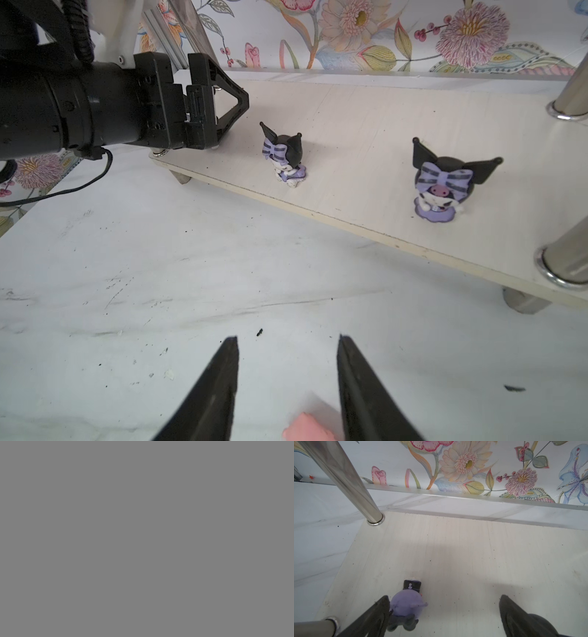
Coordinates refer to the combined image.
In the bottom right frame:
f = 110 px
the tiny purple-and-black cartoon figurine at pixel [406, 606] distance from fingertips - 0.047 m.
